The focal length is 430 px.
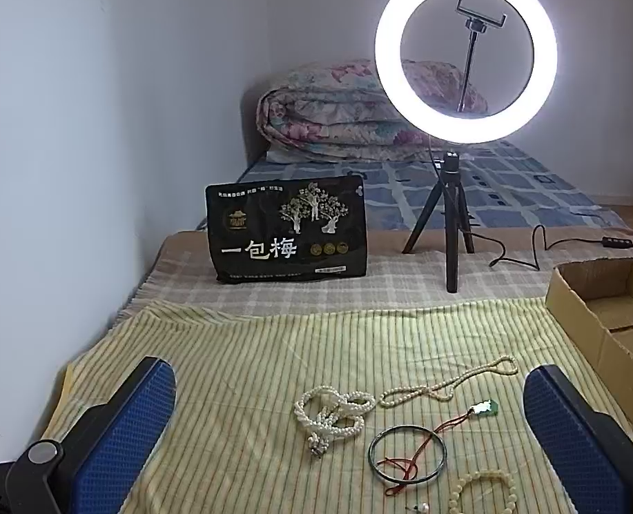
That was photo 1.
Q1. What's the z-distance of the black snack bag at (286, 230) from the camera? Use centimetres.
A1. ~62.3 cm

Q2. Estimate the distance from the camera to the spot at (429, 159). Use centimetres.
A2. ~133.3 cm

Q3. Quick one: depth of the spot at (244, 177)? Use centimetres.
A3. ~126.7 cm

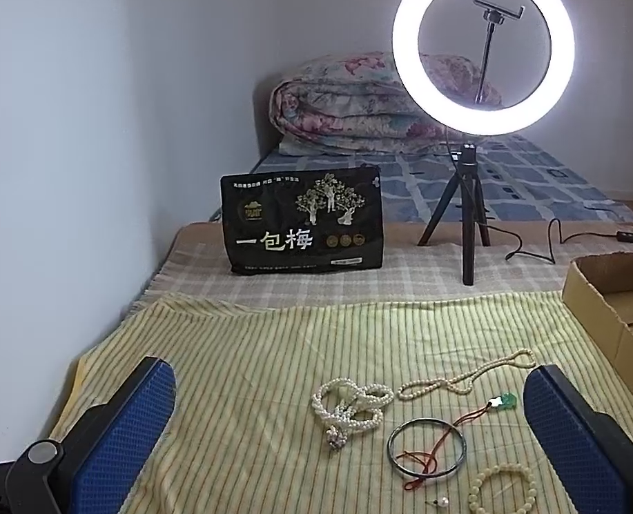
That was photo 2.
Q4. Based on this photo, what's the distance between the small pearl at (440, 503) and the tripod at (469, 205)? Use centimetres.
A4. ~42.7 cm

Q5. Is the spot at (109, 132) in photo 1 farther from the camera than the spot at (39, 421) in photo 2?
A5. yes

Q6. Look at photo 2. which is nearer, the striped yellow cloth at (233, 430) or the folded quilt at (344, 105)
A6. the striped yellow cloth

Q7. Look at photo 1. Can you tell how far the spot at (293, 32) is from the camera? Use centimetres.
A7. ~158.2 cm

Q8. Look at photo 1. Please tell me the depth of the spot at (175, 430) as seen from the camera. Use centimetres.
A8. ~37.7 cm

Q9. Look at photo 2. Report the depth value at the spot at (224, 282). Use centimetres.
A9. ~61.4 cm

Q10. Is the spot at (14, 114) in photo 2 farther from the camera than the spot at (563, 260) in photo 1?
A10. no

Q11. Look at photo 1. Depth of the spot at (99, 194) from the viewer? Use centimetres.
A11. ~52.8 cm

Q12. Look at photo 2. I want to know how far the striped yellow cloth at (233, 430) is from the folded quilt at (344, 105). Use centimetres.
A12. ~109.7 cm

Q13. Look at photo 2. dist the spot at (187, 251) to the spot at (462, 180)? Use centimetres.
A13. ~46.0 cm

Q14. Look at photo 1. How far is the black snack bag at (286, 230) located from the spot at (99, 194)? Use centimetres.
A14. ~27.8 cm

